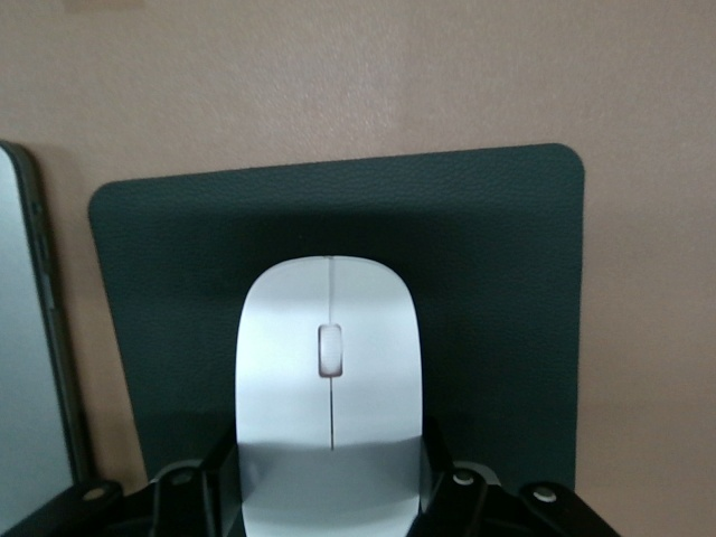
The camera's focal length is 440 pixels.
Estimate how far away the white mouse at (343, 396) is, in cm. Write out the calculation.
True span ≈ 5.6 cm
Endpoints: (236, 396), (421, 396)
Span in the image = 421 - 236 = 185 px
Distance from the camera = focal length · true span / span in the image = 440 · 5.6 / 185 = 13.3 cm
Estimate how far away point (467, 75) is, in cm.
13.4
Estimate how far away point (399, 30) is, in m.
0.131
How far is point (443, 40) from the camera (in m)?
0.132
